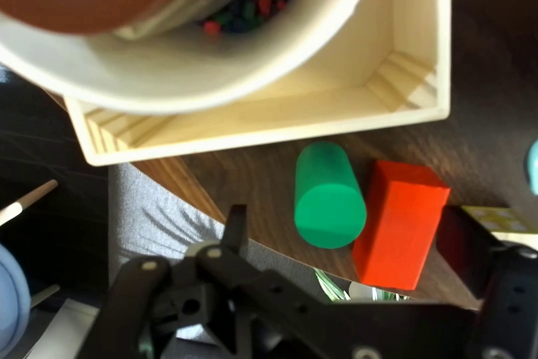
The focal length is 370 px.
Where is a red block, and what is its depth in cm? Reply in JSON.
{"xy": [403, 224], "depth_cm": 17.3}
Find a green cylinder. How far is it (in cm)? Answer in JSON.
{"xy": [330, 214], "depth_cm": 14.2}
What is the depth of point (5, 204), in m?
1.462
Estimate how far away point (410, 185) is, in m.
0.166
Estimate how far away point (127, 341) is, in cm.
8.0
